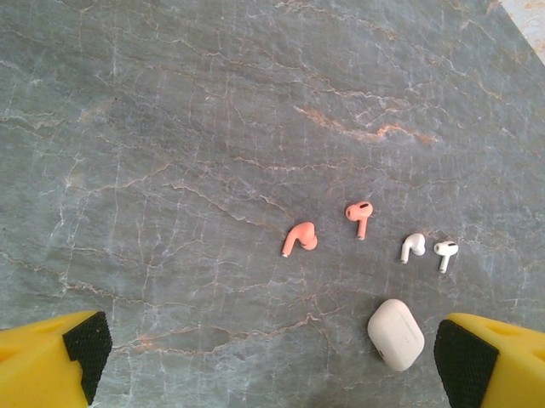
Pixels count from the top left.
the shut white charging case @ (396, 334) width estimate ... 0.044 metres.
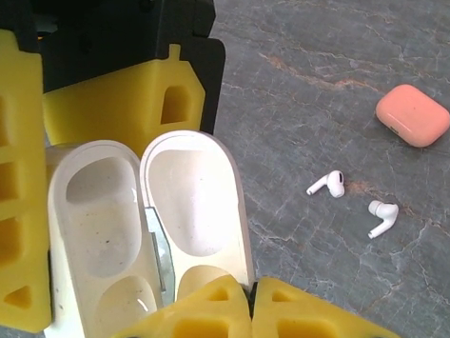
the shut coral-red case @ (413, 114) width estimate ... 0.059 metres.
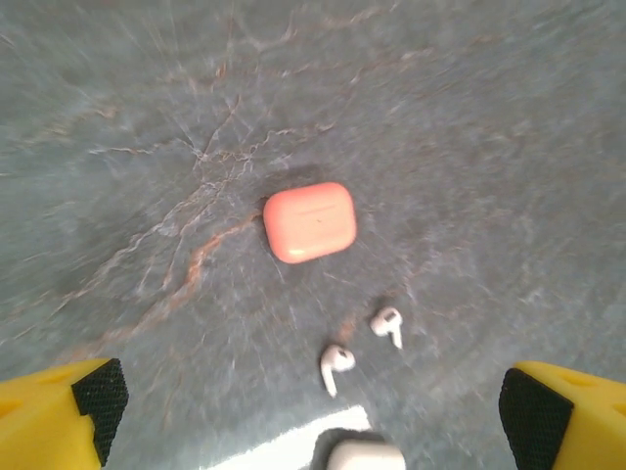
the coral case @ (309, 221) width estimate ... 0.060 metres.
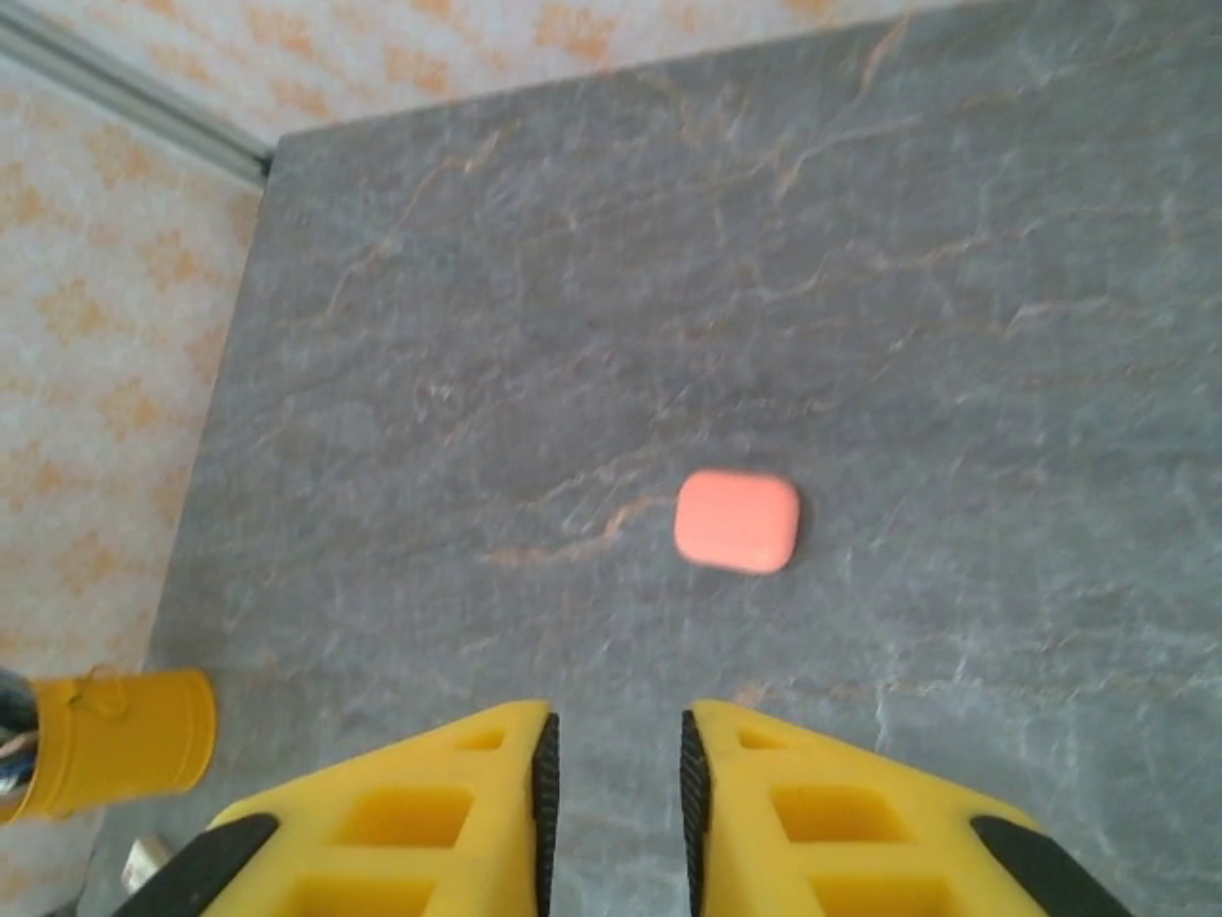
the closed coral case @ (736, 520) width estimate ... 0.057 metres.
